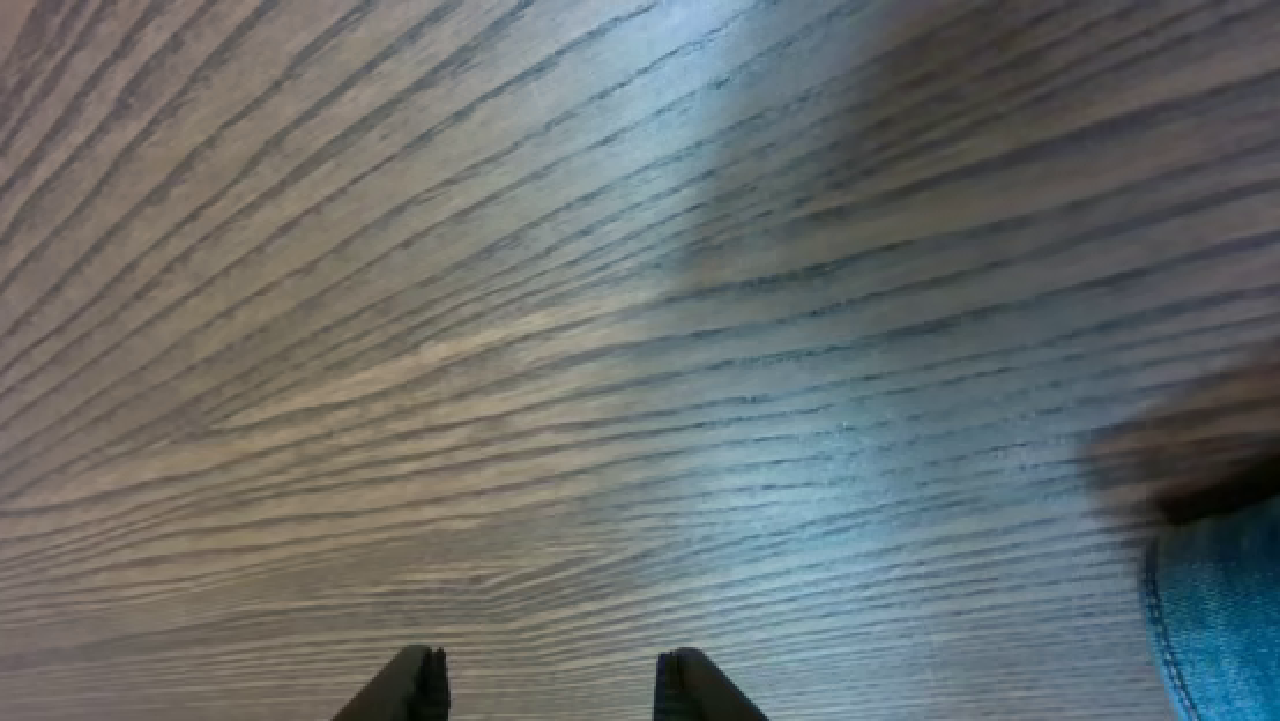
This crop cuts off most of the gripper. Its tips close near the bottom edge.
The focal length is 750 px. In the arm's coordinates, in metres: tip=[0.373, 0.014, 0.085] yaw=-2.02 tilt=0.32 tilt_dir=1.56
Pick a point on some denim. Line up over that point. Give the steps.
Denim: pixel (1218, 565)
Where the gripper would land: (668, 356)
Gap right in the picture ≈ 0.104 m
Gap up in the picture ≈ -0.013 m
Picture right, in the arm's axes = (cos(yaw), sin(yaw)) = (cos(-2.02), sin(-2.02)) = (-0.434, -0.901)
Picture up, in the arm's axes = (-sin(yaw), cos(yaw)) = (0.901, -0.434)
Move = gap right × picture right + gap up × picture up = 0.104 × (-0.434, -0.901) + (-0.013) × (0.901, -0.434) = (-0.057, -0.088) m
Goal = tip + move = (0.373, 0.014) + (-0.057, -0.088) = (0.316, -0.074) m
Length of the move = √((-0.057)² + (-0.088)²) = 0.105 m
Lined up already (within 0.02 m)? 0.105 ≥ 0.02, so no
